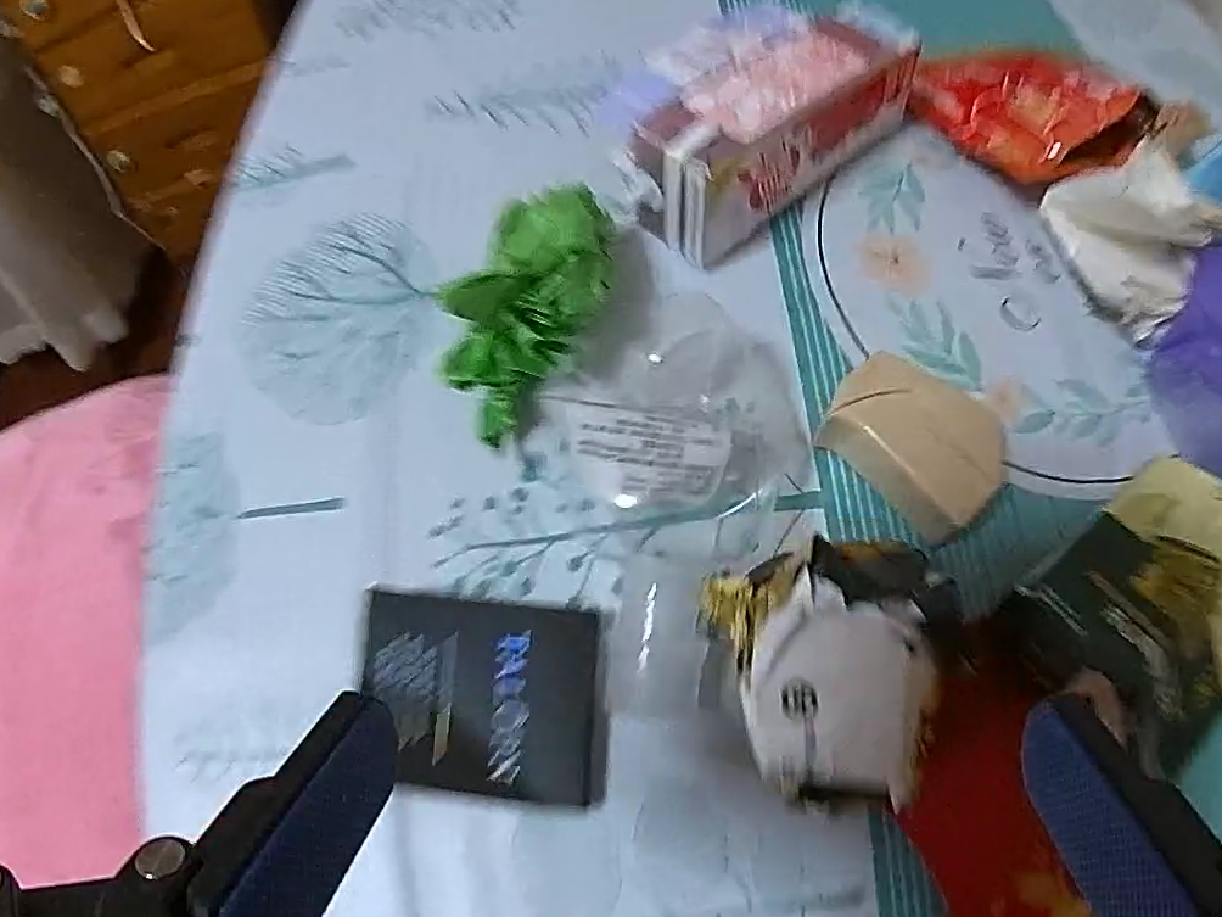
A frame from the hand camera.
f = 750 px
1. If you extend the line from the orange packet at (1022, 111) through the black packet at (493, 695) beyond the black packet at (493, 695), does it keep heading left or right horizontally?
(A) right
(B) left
(B) left
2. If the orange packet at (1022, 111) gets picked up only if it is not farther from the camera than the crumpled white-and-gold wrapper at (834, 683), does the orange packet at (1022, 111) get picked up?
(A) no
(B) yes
(A) no
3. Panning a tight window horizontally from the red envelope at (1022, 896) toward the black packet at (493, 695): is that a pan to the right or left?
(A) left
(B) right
(A) left
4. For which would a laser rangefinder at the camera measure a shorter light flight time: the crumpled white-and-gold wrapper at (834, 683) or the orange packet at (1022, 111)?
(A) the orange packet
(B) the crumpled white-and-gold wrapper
(B) the crumpled white-and-gold wrapper
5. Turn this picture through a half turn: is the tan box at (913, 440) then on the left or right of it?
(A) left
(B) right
(A) left
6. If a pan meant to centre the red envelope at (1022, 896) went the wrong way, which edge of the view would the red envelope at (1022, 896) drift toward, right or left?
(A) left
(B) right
(B) right
